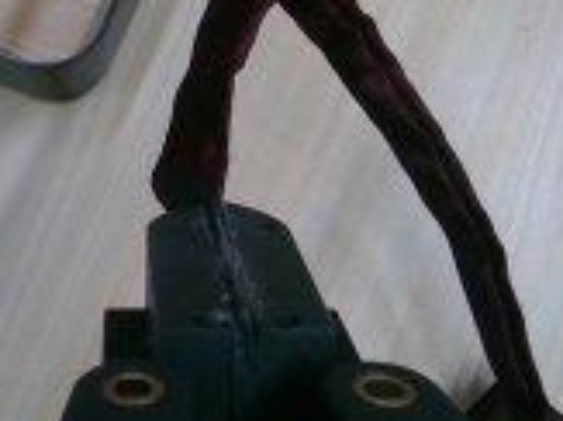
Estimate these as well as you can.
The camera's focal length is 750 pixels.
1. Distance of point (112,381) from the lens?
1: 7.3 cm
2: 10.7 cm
1: 7.3 cm
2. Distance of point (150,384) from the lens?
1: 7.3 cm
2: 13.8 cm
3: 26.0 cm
1: 7.3 cm
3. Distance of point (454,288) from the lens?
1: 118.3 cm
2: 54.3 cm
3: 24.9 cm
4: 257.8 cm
3: 24.9 cm
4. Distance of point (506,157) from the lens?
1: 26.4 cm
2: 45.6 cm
1: 26.4 cm
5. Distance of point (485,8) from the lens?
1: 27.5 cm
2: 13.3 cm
1: 27.5 cm
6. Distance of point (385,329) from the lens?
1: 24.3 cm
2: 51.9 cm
1: 24.3 cm
